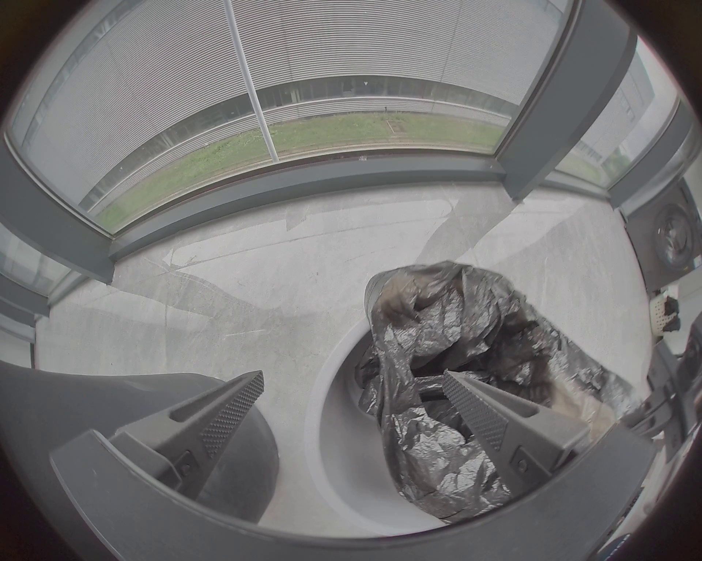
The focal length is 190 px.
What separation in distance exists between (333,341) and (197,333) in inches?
12.09

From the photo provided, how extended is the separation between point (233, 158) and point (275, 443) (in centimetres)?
64.5

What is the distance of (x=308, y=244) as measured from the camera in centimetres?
40.5

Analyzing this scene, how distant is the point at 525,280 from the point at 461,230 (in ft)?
0.730

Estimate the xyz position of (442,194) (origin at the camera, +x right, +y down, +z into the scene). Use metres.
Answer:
(0.245, -0.232, 0.454)

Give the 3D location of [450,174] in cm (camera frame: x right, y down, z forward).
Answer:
(27.7, -29.6, 44.8)

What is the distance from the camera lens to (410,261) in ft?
1.299

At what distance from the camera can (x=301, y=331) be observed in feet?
1.154

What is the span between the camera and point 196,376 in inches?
11.81

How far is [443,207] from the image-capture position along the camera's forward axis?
441 mm

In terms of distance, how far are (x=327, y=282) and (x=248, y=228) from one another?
244 millimetres

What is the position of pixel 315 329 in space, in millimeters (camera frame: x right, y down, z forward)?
(-68, 93, 353)

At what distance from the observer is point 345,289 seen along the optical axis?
376 millimetres

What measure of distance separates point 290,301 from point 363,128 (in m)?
0.439

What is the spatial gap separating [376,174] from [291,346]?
1.411 ft

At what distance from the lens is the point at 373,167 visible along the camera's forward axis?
0.423 meters

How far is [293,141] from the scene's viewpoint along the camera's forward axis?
38.7 cm

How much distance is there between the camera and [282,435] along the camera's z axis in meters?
0.290
